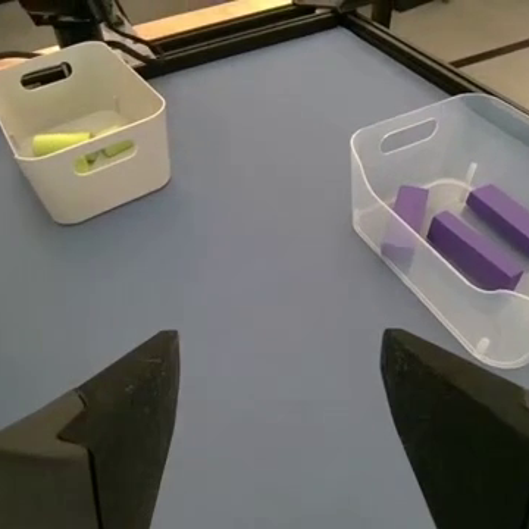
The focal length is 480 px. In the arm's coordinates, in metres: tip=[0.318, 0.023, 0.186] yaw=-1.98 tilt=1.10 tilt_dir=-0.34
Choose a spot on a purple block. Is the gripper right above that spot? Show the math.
Purple block: pixel (510, 219)
Going straight down, the gripper lands: below the picture
Offset right in the picture: about 0.186 m
Offset up in the picture: about 0.219 m
Picture right, in the arm's axes = (cos(yaw), sin(yaw)) = (cos(-1.98), sin(-1.98)) = (-0.398, -0.917)
Picture up, in the arm's axes = (-sin(yaw), cos(yaw)) = (0.917, -0.398)
Move = offset right * picture right + offset up * picture up = 0.186 * (-0.398, -0.917) + 0.219 * (0.917, -0.398) = (0.127, -0.258) m
New position = tip + move = (0.318, 0.023) + (0.127, -0.258) = (0.445, -0.235) m
Length of the move = sqrt(0.127^2 + (-0.258)^2) = 0.288 m
Lined up (within 0.02 m)? 0.288 >= 0.02, so no
